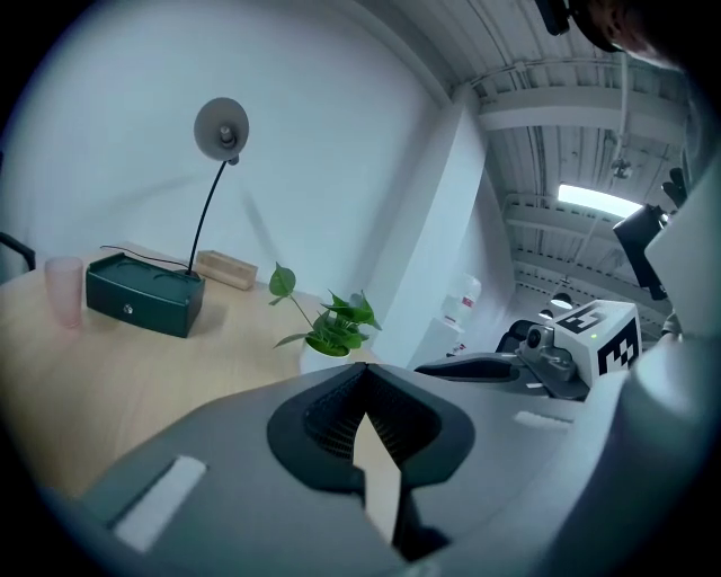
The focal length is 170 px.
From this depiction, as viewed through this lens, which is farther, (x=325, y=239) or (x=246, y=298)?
(x=325, y=239)

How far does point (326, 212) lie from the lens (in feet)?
2.714

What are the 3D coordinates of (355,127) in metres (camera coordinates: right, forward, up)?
(-0.041, 0.741, 0.869)

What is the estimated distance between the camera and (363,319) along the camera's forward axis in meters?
0.297

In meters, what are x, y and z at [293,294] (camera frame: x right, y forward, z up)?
(-0.328, 0.769, -0.047)

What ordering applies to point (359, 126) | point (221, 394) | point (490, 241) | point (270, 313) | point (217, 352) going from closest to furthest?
1. point (221, 394)
2. point (217, 352)
3. point (270, 313)
4. point (359, 126)
5. point (490, 241)

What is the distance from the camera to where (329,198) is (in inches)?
32.01

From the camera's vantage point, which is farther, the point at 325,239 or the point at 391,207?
the point at 391,207

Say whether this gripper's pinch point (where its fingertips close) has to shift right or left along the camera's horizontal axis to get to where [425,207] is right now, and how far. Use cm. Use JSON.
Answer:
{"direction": "right", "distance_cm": 36.7}

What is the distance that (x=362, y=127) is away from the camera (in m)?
0.760

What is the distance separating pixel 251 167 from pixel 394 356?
4.416 ft

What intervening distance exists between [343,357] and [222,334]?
270 millimetres

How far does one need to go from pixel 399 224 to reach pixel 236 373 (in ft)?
3.552

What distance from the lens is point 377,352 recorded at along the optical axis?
100.8 cm

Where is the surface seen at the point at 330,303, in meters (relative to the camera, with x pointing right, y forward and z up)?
(-0.193, 1.001, -0.113)

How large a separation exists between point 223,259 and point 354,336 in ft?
1.901

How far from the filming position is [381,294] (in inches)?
40.25

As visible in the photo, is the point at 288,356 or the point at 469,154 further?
the point at 469,154

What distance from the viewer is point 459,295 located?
4.527 feet

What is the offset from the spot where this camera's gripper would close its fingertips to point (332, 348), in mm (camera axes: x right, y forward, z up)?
(-66, 203, -70)

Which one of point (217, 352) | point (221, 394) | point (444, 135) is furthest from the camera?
point (444, 135)

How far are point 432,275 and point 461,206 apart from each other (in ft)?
1.905

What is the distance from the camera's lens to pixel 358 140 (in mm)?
781

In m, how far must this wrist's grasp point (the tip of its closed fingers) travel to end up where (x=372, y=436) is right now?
0.231

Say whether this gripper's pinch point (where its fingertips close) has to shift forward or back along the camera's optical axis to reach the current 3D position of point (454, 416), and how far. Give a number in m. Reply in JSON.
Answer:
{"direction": "back", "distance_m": 0.062}

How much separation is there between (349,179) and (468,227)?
1579mm

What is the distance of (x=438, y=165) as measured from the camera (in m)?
0.923
